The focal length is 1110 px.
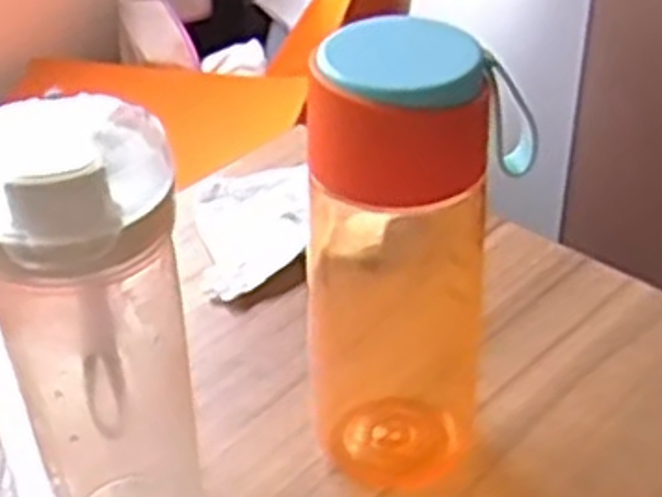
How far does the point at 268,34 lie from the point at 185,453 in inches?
49.96

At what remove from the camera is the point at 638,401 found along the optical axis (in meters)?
0.520

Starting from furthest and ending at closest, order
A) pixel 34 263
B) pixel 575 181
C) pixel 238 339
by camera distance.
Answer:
pixel 575 181 → pixel 238 339 → pixel 34 263

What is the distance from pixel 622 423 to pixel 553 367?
0.150 ft

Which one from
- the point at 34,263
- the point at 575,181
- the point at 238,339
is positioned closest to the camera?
the point at 34,263

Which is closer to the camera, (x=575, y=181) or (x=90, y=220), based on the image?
(x=90, y=220)

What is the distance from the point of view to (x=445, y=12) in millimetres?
1537

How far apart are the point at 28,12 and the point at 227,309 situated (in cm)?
114.3

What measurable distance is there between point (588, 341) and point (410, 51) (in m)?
0.226

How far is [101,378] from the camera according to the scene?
0.459 metres

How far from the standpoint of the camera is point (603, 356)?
1.791 feet

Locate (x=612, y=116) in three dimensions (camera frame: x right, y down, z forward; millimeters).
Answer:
(360, -167, 1456)

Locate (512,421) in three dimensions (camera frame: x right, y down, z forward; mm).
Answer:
(83, 80, 510)

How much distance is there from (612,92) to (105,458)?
3.632 ft

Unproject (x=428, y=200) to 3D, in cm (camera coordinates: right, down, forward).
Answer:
(3.4, -1.6, 39.1)

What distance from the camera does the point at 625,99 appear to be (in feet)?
4.691

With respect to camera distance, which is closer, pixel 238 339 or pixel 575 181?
pixel 238 339

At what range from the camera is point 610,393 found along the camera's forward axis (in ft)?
1.720

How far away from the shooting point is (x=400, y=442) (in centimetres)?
49.7

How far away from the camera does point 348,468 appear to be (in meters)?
0.485

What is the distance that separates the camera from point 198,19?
166.6 centimetres

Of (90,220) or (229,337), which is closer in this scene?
(90,220)

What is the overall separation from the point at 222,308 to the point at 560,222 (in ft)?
3.547
